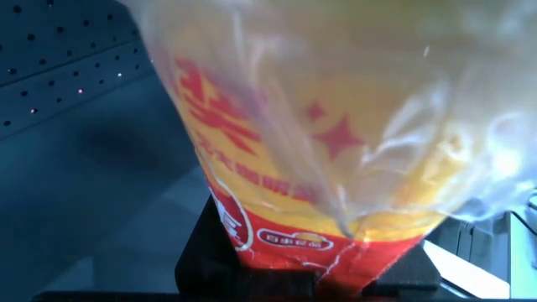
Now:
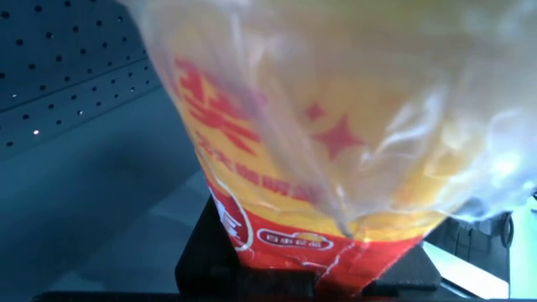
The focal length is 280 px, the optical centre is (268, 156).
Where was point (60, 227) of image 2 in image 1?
[39, 228]
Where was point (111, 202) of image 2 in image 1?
[96, 200]
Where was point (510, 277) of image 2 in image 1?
[511, 277]
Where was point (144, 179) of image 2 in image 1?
[133, 173]
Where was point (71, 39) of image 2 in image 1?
[47, 16]
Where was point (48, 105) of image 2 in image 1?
[23, 90]
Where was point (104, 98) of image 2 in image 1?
[88, 83]
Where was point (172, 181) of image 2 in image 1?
[164, 176]
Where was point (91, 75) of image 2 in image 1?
[72, 57]
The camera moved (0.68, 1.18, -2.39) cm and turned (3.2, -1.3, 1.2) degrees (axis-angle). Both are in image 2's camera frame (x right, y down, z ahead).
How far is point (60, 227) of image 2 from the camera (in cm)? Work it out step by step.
In image 1: (39, 228)
Lens distortion: small
With the camera's turn undone = (39, 228) rotated by (-3.2, 1.3, -1.2) degrees = (47, 248)
Disparity in y = 248 − 227 = 21 px
Pixels from centre = 248 − 156 = 92 px
Depth = (focal length × move down − pixels from centre × move ahead) / disparity = (280 × 1.18 − 92 × (-2.39)) / 21 = (330.4 − (-219.88)) / 21 = 550.28 / 21 = 26.2 cm
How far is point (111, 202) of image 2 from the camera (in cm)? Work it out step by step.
In image 1: (96, 200)
Lens distortion: small
With the camera's turn undone = (96, 200) rotated by (-3.2, 1.3, -1.2) degrees = (104, 219)
Disparity in y = 219 − 202 = 17 px
Pixels from centre = 219 − 156 = 63 px
Depth = (focal length × move down − pixels from centre × move ahead) / disparity = (280 × 1.18 − 63 × (-2.39)) / 17 = (330.4 − (-150.57)) / 17 = 480.97 / 17 = 28.3 cm
